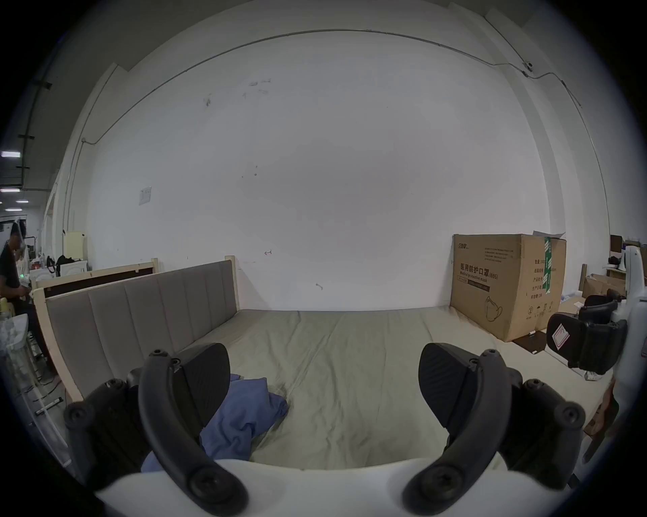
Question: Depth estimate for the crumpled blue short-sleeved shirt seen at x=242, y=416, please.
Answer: Roughly 33.7 centimetres.

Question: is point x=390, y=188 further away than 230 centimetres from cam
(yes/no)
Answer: no

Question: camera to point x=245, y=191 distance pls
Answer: I'd say 119.3 centimetres.

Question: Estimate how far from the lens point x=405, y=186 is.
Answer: It's roughly 110.6 centimetres from the lens.

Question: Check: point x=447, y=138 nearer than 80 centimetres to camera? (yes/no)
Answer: no

